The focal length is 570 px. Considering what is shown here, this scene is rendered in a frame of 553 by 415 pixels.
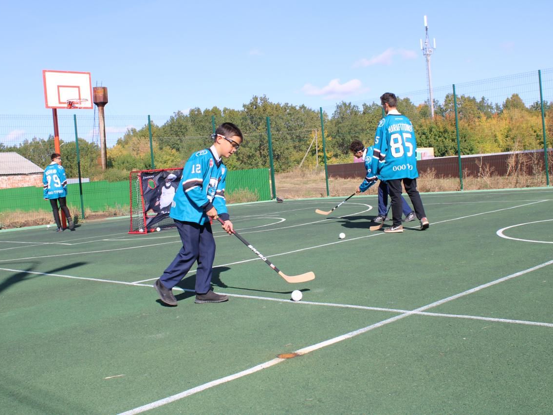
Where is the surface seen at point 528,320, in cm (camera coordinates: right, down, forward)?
(194, 87, 437)

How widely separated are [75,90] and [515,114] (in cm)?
2321

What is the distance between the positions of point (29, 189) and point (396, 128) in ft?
69.8

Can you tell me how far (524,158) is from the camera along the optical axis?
19887 millimetres

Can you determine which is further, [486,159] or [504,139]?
[504,139]

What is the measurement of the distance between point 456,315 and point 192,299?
2774mm

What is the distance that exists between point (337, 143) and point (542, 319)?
190 ft

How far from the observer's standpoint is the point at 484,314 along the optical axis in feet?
15.1

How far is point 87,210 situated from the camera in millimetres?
22135

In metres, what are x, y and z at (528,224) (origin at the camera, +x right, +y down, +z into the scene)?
(4.27, 0.28, 9.62)

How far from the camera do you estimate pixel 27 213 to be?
21432 mm

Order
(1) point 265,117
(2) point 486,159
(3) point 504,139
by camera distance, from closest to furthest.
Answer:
(2) point 486,159
(3) point 504,139
(1) point 265,117

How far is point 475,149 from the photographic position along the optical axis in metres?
39.1

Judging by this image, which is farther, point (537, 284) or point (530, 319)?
point (537, 284)

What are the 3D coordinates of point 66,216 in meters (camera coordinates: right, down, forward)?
(-5.85, 0.26, 15.98)

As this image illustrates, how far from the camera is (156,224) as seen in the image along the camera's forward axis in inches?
567

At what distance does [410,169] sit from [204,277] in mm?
5193

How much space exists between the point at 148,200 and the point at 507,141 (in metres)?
34.4

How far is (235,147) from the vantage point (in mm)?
5777

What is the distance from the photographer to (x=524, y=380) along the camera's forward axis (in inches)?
128

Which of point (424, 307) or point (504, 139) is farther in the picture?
point (504, 139)

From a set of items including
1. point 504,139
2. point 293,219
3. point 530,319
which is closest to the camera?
point 530,319

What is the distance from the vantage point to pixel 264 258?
613 centimetres
